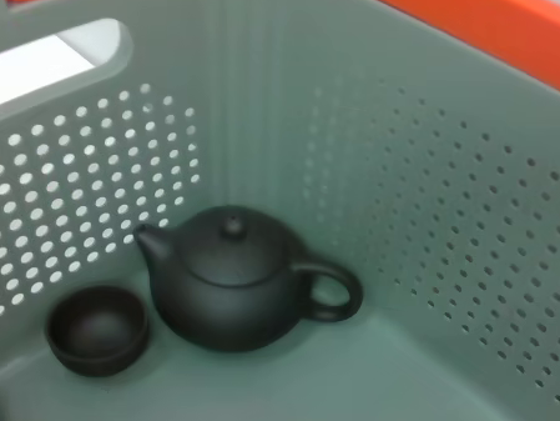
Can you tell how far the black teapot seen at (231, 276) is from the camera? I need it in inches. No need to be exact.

It's 14 in away.

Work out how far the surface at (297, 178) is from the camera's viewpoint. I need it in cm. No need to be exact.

Roughly 38 cm.

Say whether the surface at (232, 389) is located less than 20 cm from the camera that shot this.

No.

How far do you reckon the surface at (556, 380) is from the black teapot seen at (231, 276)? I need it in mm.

Roughly 151 mm in a straight line.

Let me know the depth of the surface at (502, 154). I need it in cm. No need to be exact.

Estimated at 29 cm.

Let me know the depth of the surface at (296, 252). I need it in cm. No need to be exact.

38 cm or so.

